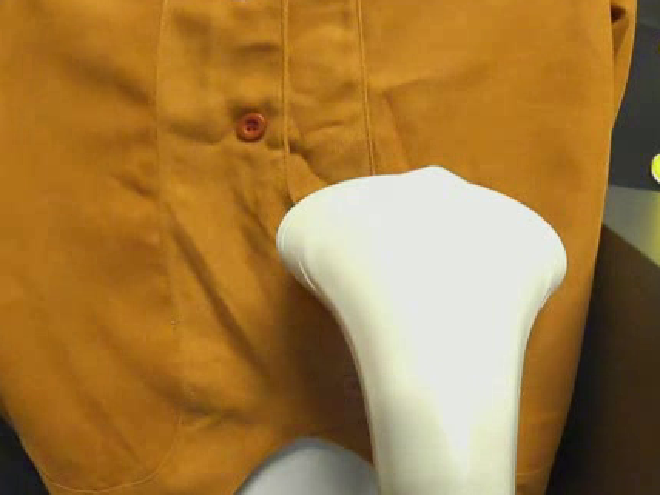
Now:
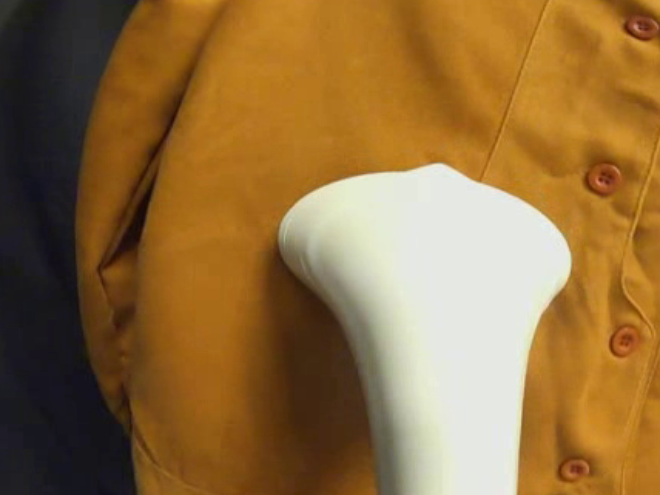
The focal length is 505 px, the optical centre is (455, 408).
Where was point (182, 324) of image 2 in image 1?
[18, 370]
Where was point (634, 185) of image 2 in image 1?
[276, 119]
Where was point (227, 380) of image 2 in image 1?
[60, 400]
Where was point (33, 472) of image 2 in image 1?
out of view
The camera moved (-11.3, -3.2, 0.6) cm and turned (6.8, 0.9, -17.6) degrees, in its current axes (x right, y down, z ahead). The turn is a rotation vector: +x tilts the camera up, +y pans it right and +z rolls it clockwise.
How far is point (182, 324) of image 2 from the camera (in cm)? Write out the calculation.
Match in image 1: (18, 370)
Lens distortion: too large to triangulate
Depth ≈ 20.1 cm
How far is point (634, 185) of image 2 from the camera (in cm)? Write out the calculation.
Match in image 1: (276, 119)
Lens distortion: too large to triangulate
Depth ≈ 19.1 cm
